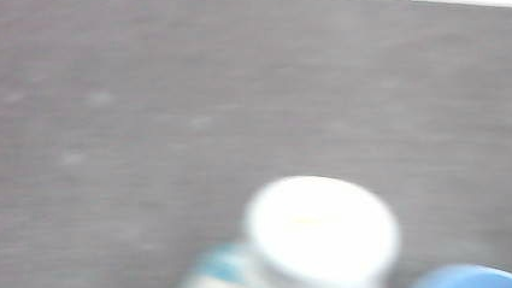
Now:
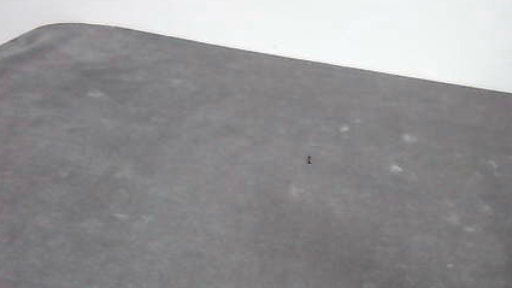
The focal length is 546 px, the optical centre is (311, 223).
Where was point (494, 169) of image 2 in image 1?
[214, 131]
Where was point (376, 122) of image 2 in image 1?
[73, 74]
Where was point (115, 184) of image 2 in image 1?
out of view
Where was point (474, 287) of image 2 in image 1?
out of view
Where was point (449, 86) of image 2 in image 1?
out of view
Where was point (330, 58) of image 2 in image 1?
out of view
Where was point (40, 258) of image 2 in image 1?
out of view
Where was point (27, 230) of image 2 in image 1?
out of view
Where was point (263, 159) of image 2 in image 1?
out of view
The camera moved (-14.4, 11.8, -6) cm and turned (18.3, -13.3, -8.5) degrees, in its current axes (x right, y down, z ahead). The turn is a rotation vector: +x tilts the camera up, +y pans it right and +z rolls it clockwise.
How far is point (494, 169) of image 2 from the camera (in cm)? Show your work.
Same point in image 1: (214, 131)
Lens distortion: small
Corrected for the turn = (214, 131) rotated by (-18.3, 13.3, 8.5) degrees = (344, 303)
Disparity in x = 344 - 494 = -150 px
Pixels from centre = 344 - 311 = 33 px
Depth = (focal length * move right - pixels from centre * move ahead) / disparity = (546 * (-14.4) - 33 * (-6)) / (-150) = (-7862.4 - (-198)) / (-150) = -7664.4 / (-150) = 51.1 cm
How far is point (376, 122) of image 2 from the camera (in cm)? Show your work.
Same point in image 1: (73, 74)
Lens distortion: small
Corrected for the turn = (73, 74) rotated by (-18.3, 13.3, 8.5) degrees = (228, 235)
Disparity in x = 228 - 376 = -148 px
Pixels from centre = 228 - 311 = -83 px
Depth = (focal length * move right - pixels from centre * move ahead) / disparity = (546 * (-14.4) - (-83) * (-6)) / (-148) = (-7862.4 - 498) / (-148) = -8360.4 / (-148) = 56.5 cm
